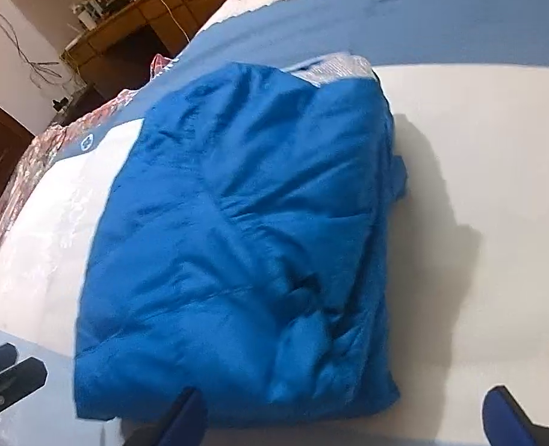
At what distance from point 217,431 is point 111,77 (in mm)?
3091

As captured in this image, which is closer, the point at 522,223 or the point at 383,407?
the point at 383,407

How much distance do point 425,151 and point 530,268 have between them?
126 mm

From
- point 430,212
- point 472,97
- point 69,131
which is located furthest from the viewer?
point 69,131

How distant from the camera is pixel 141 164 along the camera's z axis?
277 millimetres

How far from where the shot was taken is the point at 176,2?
6.692 ft

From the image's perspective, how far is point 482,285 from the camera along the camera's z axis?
7.87 inches

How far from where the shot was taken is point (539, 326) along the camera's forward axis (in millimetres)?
169

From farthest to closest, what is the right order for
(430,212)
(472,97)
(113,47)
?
(113,47)
(472,97)
(430,212)

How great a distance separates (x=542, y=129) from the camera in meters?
0.24

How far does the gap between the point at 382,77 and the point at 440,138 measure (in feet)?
0.36

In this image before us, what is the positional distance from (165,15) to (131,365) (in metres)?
2.55

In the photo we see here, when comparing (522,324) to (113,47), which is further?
(113,47)

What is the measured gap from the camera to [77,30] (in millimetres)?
2526

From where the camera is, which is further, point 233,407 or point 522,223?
point 522,223

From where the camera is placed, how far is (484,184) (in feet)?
0.78

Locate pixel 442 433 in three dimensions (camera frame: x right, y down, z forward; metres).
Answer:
(0.089, 0.113, 0.162)

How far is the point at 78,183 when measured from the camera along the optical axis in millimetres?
535

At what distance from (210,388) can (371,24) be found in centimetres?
45.5

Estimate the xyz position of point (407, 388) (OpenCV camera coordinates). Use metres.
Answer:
(0.075, 0.093, 0.185)

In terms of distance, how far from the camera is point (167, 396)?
0.567 ft

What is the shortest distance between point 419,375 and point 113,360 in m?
0.18

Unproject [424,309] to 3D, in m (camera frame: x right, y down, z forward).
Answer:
(0.091, 0.051, 0.208)
